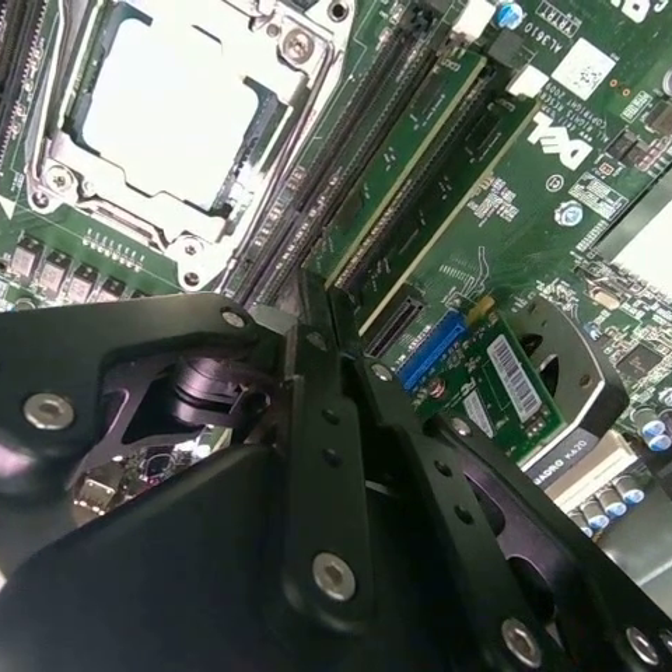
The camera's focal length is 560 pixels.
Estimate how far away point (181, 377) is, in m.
0.11
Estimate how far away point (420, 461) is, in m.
0.10
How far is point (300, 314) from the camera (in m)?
0.15
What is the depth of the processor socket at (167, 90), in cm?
15.6
